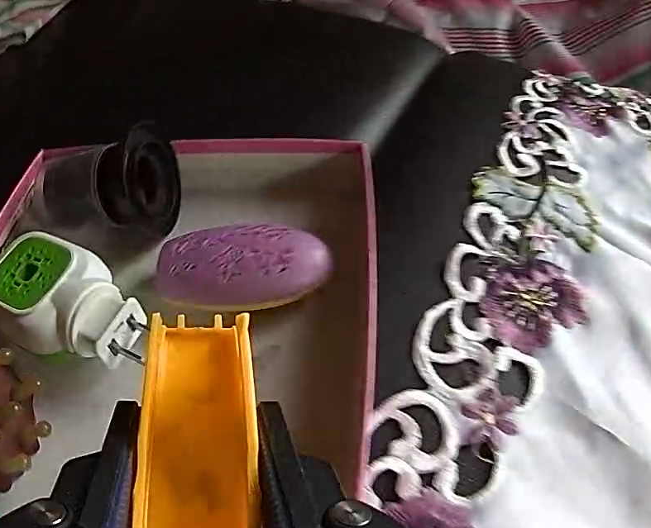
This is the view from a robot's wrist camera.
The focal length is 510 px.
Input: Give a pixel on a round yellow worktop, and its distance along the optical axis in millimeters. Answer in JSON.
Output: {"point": null, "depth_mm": null}
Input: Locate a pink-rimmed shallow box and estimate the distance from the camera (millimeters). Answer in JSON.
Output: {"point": [361, 282], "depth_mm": 207}
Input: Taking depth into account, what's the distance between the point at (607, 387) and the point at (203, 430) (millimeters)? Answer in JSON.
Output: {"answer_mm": 193}
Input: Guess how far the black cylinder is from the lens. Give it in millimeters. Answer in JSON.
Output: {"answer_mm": 221}
